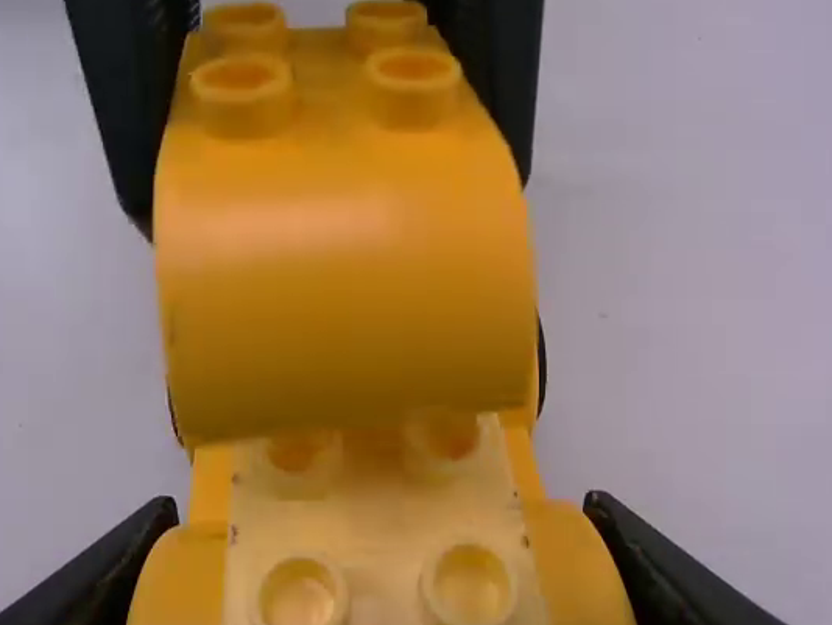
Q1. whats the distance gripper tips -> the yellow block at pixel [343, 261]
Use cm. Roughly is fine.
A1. 6 cm

